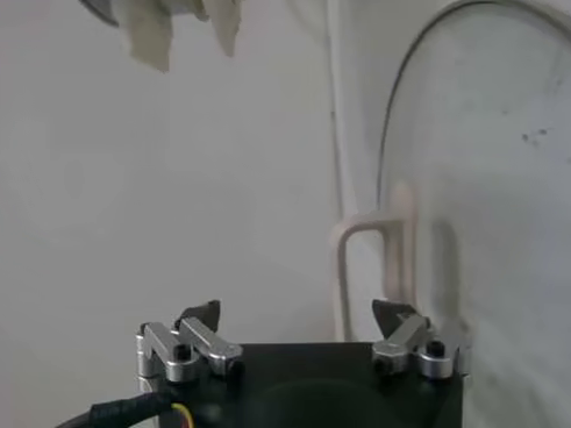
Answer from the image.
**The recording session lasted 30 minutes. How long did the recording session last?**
The recording session lasted 30 minutes.

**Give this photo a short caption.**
Robot gripper facing a pale handle

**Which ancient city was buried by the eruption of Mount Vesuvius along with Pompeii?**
Herculaneum

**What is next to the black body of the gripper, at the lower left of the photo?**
A black cable with coloured wires

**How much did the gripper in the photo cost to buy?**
The photo can't tell us what the gripper cost.

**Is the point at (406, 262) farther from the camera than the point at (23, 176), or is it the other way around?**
point at (23, 176)

